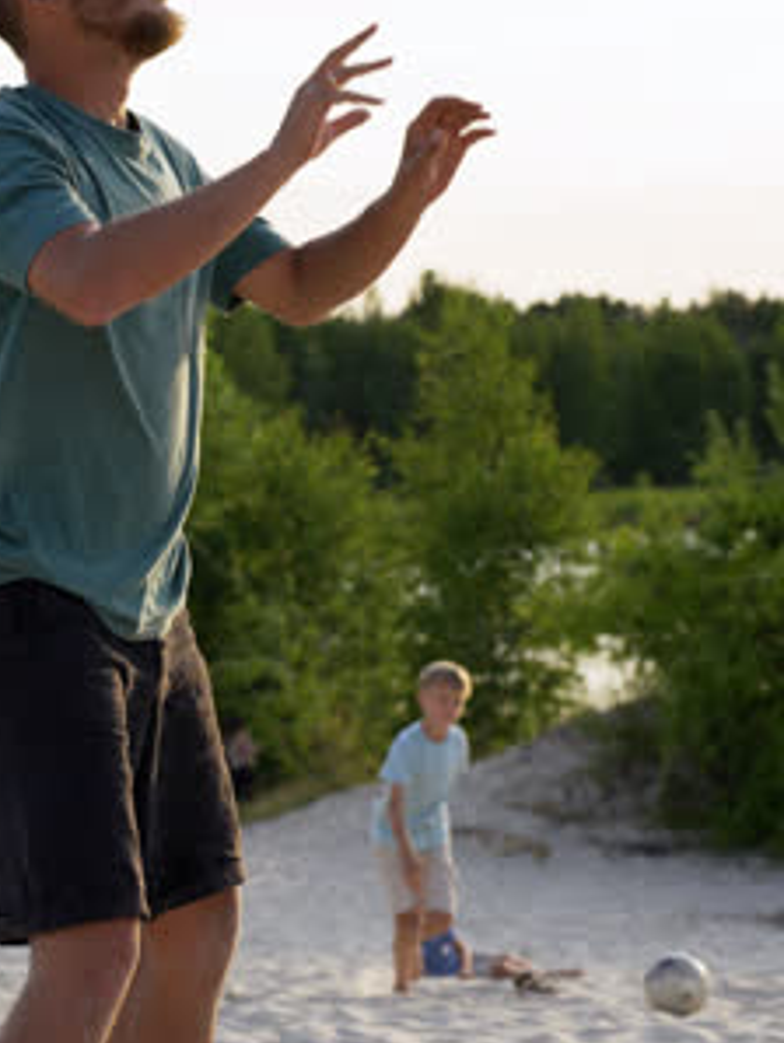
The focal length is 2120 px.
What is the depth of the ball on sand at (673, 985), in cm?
721.1
